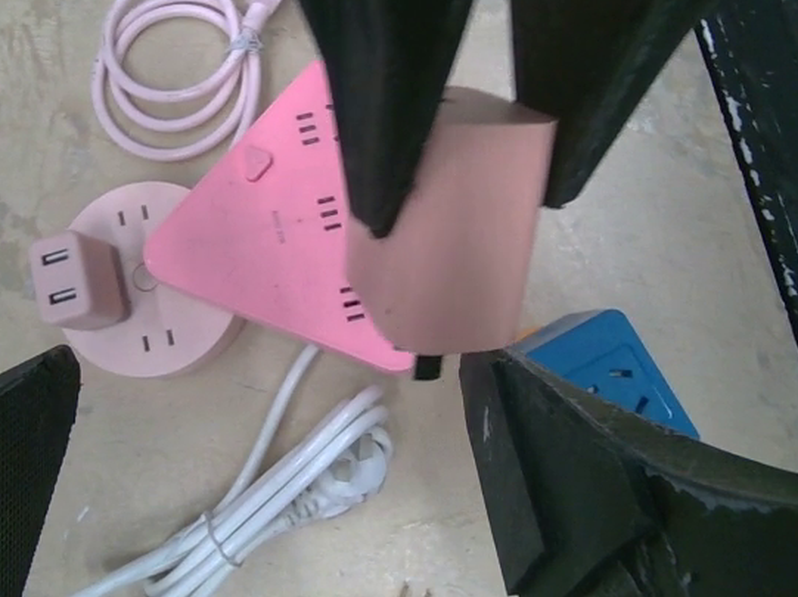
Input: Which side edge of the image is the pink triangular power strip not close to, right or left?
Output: right
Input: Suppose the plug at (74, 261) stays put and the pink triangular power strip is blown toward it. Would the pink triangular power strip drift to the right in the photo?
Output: no
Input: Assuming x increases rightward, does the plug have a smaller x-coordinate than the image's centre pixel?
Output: yes
